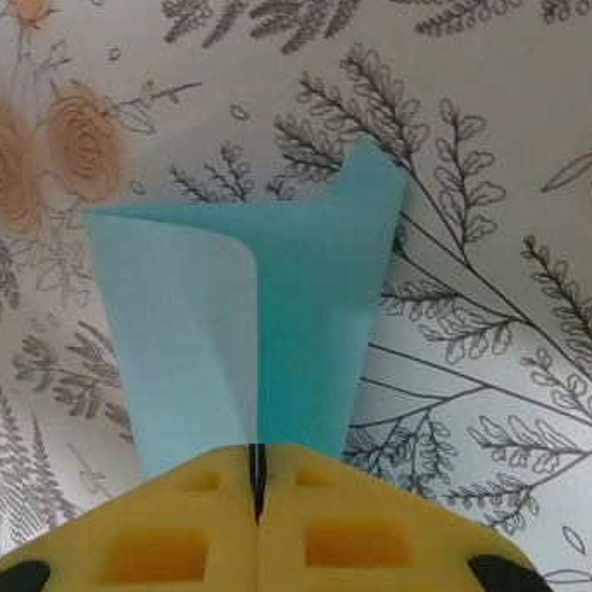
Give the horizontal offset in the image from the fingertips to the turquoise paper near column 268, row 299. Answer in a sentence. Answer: The horizontal offset in the image from the tool tip to the turquoise paper is 0.2cm to the right.
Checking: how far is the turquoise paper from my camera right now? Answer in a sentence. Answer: From the viewpoint of this photo, the turquoise paper is 10.9cm away.
